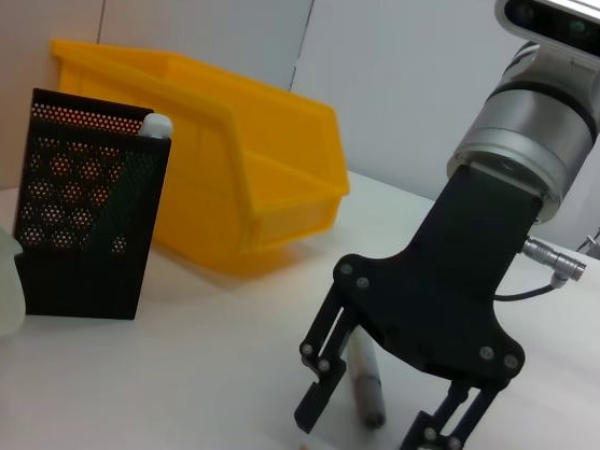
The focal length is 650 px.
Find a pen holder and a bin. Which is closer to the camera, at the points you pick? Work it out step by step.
Pen holder: at (93, 174), depth ≈ 34.0 cm
Bin: at (234, 145), depth ≈ 42.8 cm
Compare the depths: 34.0 < 42.8
Closer to the camera: pen holder
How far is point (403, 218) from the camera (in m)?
0.73
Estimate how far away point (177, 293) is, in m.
0.42
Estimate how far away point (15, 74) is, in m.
0.50
